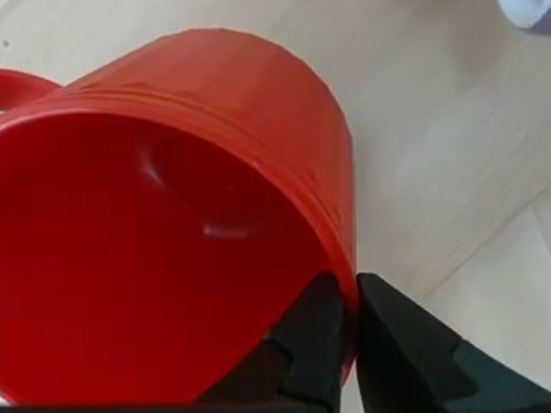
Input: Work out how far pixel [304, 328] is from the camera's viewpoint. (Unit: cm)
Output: 7.8 cm
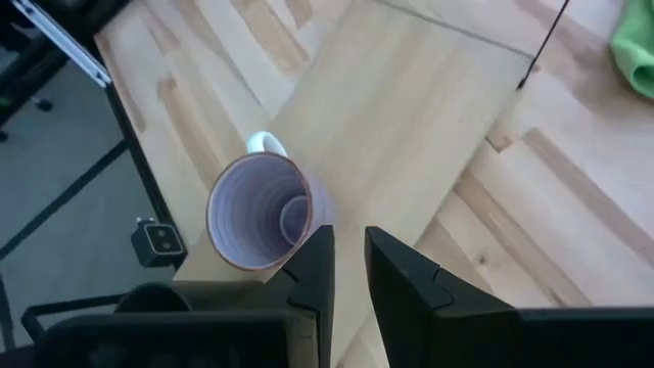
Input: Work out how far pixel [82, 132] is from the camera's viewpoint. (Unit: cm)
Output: 179.6 cm
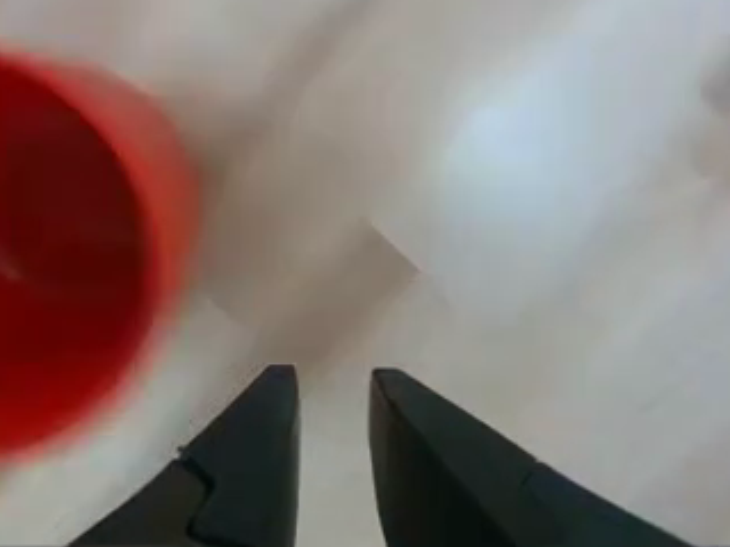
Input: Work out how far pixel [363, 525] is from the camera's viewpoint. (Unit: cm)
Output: 26.2 cm
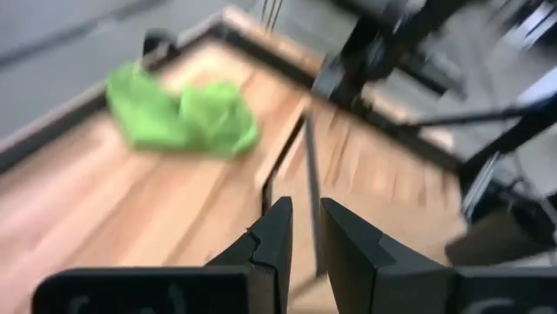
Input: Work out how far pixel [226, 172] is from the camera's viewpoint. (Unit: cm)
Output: 47.7 cm
